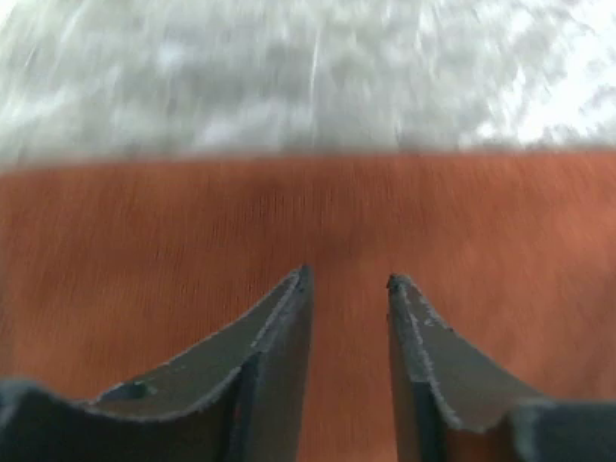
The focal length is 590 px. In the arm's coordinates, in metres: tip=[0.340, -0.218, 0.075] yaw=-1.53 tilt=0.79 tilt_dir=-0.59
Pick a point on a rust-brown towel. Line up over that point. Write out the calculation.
Rust-brown towel: at (544, 252)
Where the gripper would land: (263, 224)
Error right in the image ≈ 0.128 m
Error up in the image ≈ -0.029 m
Image right, in the arm's axes = (cos(yaw), sin(yaw)) = (cos(-1.53), sin(-1.53)) = (0.041, -0.999)
Image up, in the arm's axes = (-sin(yaw), cos(yaw)) = (0.999, 0.041)
Move = error right × image right + error up × image up = 0.128 × (0.041, -0.999) + (-0.029) × (0.999, 0.041) = (-0.024, -0.129) m
New position = tip + move = (0.340, -0.218) + (-0.024, -0.129) = (0.316, -0.347) m
Distance to move = √((-0.024)² + (-0.129)²) = 0.131 m
Lined up to begin with (within 0.02 m)? 0.131 ≥ 0.02, so no
